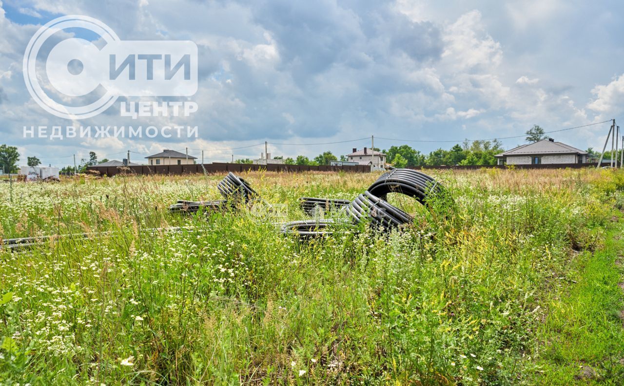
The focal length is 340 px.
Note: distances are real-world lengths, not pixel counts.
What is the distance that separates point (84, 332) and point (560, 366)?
12.2ft

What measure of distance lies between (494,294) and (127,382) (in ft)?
9.46

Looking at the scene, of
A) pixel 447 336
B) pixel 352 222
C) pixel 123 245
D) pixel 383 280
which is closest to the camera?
pixel 447 336

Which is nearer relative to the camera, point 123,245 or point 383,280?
point 383,280

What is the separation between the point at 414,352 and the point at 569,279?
373 centimetres

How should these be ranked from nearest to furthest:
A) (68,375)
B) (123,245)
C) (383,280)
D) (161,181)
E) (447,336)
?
1. (68,375)
2. (447,336)
3. (383,280)
4. (123,245)
5. (161,181)

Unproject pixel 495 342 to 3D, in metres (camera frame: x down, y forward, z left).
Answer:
(1.14, 2.60, -1.39)

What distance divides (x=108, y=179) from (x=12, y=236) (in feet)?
43.6

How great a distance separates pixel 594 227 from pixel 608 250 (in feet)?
6.39

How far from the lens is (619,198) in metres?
12.2

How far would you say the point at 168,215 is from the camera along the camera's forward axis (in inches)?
248

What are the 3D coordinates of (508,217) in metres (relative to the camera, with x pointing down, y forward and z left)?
(0.42, 5.85, -3.36)

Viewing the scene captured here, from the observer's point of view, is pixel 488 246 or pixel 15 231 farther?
pixel 15 231

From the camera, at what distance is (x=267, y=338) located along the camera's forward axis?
2.48 metres

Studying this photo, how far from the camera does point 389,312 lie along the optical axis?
7.46 feet

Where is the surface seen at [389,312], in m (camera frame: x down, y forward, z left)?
(0.78, 2.25, -0.51)

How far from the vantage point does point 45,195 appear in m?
9.42

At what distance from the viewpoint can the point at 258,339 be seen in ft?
8.36

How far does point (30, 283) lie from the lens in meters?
3.06

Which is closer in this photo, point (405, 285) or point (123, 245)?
point (405, 285)

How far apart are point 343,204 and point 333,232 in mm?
3287

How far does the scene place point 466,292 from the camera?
323 centimetres

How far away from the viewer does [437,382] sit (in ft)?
7.44
